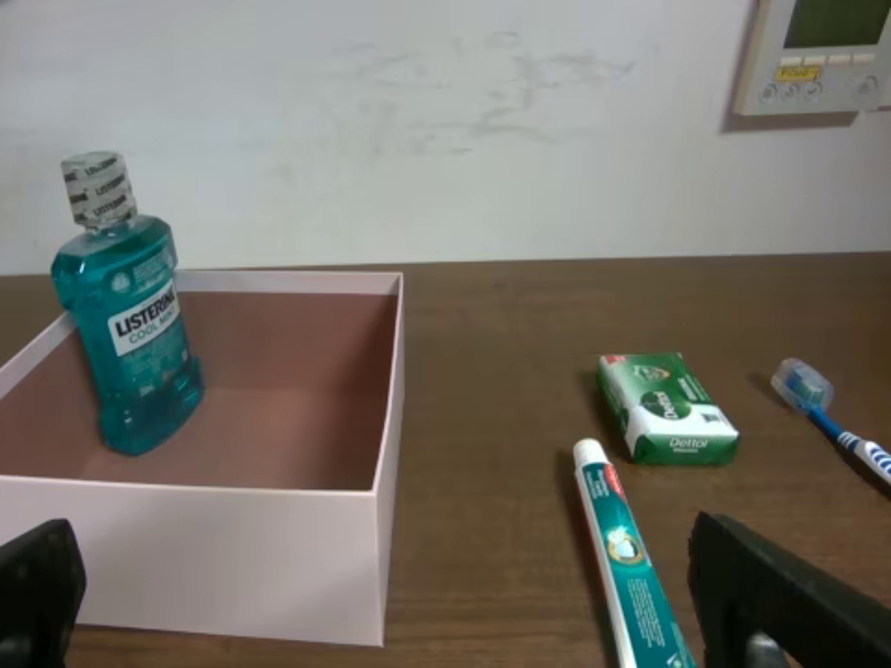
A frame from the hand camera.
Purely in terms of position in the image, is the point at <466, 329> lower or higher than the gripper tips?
higher
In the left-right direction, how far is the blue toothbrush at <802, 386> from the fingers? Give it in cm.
28.1 cm right
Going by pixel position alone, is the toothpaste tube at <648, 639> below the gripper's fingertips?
yes
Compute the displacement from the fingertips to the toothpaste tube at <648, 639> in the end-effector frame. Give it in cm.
11.3 cm right, 14.3 cm down, 9.8 cm forward
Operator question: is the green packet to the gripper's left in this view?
no
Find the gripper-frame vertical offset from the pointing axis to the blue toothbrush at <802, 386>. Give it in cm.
12.3 cm down
